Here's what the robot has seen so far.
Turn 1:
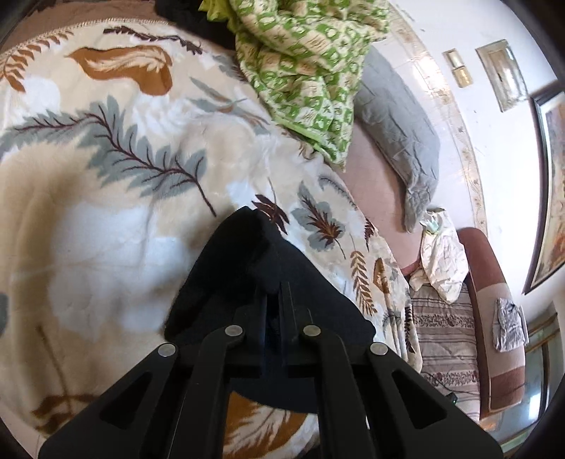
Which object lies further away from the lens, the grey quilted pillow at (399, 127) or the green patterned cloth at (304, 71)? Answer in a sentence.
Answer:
Between the green patterned cloth at (304, 71) and the grey quilted pillow at (399, 127), the one that lies farther from the camera is the grey quilted pillow.
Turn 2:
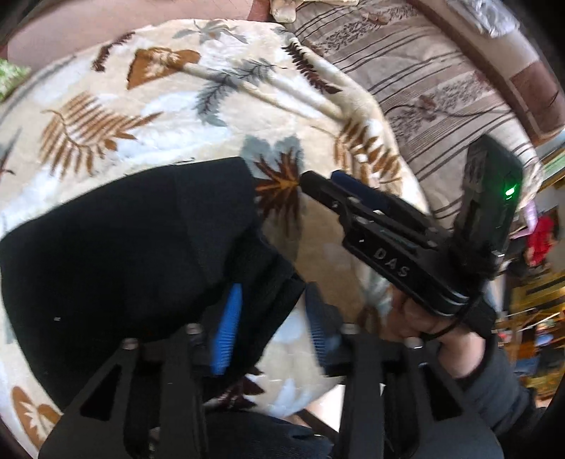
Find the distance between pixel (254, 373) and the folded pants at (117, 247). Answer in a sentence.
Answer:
The folded pants at (117, 247) lie at a distance from pixel (254, 373) of about 14.1 centimeters.
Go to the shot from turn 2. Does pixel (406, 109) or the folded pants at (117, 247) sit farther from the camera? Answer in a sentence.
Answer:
Checking pixel (406, 109) against the folded pants at (117, 247), the farther from the camera turns out to be pixel (406, 109).
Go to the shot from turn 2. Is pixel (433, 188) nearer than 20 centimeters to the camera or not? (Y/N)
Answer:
N
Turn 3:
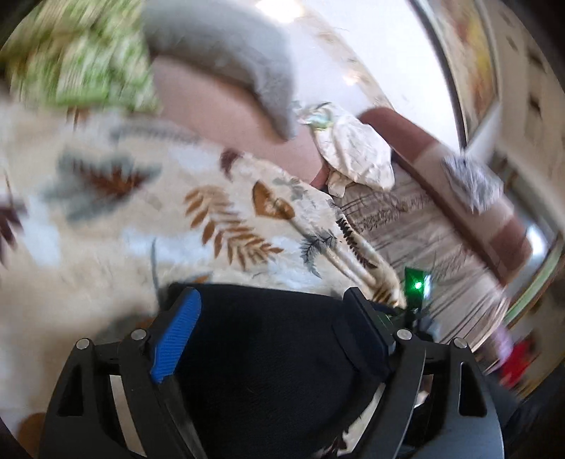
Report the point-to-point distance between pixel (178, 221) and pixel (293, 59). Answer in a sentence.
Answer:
Going straight from pixel (178, 221) to pixel (293, 59) covers 80.4 centimeters.
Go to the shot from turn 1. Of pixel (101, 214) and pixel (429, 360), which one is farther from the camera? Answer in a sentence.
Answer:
Between pixel (429, 360) and pixel (101, 214), the one lying at greater depth is pixel (429, 360).
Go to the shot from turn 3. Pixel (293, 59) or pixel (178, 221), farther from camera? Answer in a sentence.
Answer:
When pixel (293, 59) and pixel (178, 221) are compared by camera distance, the farther is pixel (293, 59).
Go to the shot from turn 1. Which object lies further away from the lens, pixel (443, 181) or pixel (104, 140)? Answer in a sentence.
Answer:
Of pixel (443, 181) and pixel (104, 140), the more remote from the camera is pixel (443, 181).
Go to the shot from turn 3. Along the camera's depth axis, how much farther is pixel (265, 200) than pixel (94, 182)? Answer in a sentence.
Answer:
Along the depth axis, pixel (265, 200) lies beyond pixel (94, 182) by 25.3 centimeters.
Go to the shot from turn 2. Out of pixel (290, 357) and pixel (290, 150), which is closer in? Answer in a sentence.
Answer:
Comparing pixel (290, 357) with pixel (290, 150), the nearer to the camera is pixel (290, 357).
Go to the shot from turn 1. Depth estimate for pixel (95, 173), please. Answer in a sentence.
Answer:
The camera sees pixel (95, 173) at a depth of 11.2 centimeters.
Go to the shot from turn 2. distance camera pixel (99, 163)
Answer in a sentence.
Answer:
Pixel (99, 163) appears at a camera distance of 15.5 centimeters.
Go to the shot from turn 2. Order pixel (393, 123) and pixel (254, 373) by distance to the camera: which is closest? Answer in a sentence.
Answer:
Comparing pixel (393, 123) with pixel (254, 373), the nearer to the camera is pixel (254, 373).
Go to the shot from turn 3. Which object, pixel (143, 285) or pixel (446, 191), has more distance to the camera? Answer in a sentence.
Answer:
Between pixel (143, 285) and pixel (446, 191), the greater distance from the camera belongs to pixel (446, 191).
